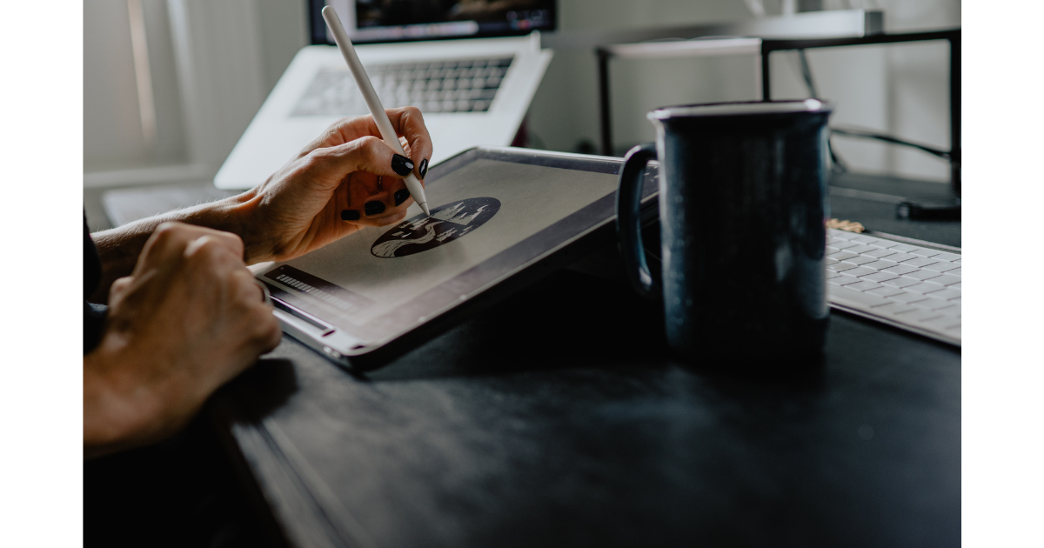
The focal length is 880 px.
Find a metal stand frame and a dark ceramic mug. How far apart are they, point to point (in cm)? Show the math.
Metal stand frame: at (767, 78), depth: about 86.3 cm
Dark ceramic mug: at (735, 229), depth: about 40.1 cm
Offset across the image: about 22.2 cm
Depth offset = 86.3 - 40.1 = 46.2 cm
Total distance = sqrt(offset across the image^2 + depth offset^2) = sqrt(22.2^2 + 46.2^2) = 51.3 cm
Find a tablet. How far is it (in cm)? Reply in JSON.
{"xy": [448, 250], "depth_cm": 52.3}
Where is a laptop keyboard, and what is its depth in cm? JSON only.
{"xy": [409, 87], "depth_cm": 111.2}
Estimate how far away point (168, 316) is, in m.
0.44
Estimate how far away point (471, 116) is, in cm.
103.6
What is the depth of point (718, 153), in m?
0.40
